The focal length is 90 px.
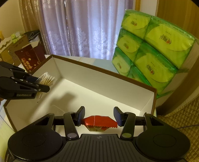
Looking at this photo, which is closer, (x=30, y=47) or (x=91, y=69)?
(x=91, y=69)

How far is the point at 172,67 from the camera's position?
0.491 feet

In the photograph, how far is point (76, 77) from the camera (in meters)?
0.311

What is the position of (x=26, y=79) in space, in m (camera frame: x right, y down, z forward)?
(-0.188, -0.016, 0.185)

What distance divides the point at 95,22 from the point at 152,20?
42.53 inches

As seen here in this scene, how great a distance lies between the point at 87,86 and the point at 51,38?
142.1cm

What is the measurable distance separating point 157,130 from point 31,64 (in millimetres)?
462

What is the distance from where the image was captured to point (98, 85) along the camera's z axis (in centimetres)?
28.1

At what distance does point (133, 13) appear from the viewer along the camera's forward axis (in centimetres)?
21.6

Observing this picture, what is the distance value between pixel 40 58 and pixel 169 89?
49.6 cm

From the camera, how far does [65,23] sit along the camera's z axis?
3.291 ft

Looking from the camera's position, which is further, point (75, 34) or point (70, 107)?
point (75, 34)

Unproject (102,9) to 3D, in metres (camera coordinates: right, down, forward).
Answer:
(0.034, -0.913, 0.833)

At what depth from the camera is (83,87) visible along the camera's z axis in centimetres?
33.7

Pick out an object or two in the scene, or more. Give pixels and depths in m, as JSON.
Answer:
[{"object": "red foil packet", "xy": [99, 122], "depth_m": 0.106}]

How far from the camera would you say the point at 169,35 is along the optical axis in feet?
0.445

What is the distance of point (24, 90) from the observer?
0.399ft

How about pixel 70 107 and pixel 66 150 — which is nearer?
pixel 66 150
